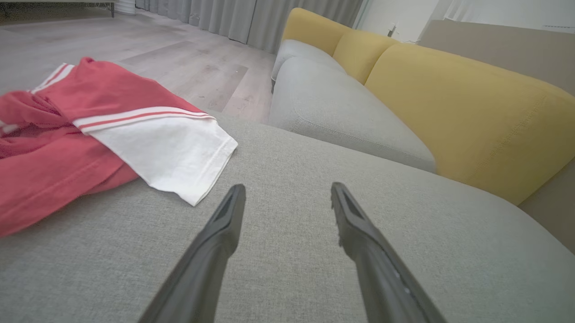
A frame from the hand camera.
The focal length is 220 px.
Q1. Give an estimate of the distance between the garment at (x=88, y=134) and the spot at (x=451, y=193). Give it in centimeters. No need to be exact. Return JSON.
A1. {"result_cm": 58}

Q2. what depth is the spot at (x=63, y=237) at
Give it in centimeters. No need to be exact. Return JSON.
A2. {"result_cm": 16}

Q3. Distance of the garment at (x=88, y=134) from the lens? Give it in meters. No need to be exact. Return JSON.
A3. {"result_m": 0.19}

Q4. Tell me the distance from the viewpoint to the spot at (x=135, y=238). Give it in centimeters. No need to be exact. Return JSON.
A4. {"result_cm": 18}

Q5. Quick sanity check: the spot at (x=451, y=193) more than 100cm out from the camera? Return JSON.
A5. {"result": false}

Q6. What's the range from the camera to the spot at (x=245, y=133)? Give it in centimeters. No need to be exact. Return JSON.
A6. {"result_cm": 38}

